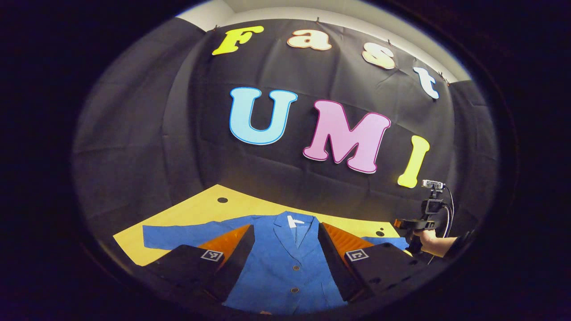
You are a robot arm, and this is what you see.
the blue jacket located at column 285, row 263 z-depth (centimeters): 34
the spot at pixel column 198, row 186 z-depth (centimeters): 87
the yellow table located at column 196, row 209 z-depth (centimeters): 52
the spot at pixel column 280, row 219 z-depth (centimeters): 60
